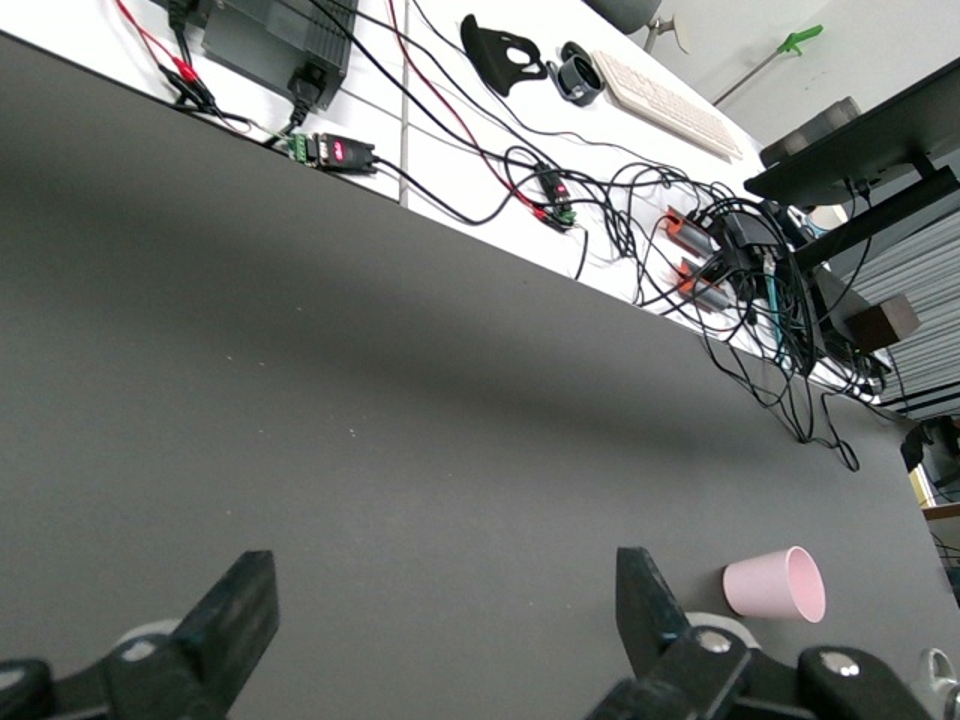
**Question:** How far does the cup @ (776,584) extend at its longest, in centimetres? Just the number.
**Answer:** 10.6

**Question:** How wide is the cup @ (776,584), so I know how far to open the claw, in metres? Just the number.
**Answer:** 0.070

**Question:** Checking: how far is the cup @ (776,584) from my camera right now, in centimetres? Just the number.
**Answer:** 61.6

